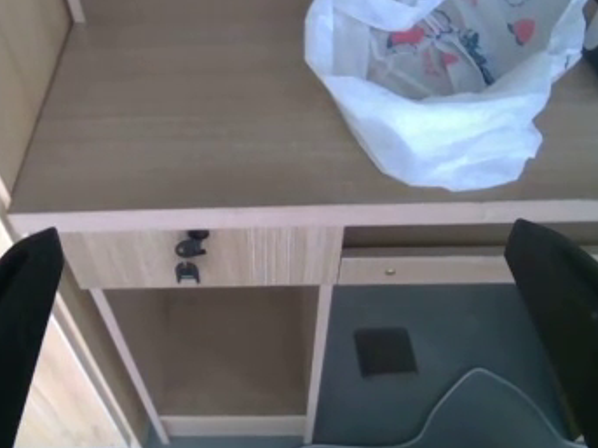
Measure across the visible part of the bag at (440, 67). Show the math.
Physical span ≈ 23.9 cm
Endpoints: (311, 67), (570, 67)
Span in pixels = 570 - 311 = 259 px
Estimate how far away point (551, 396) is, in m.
1.11
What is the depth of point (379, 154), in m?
0.52
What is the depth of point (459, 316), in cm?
121.6
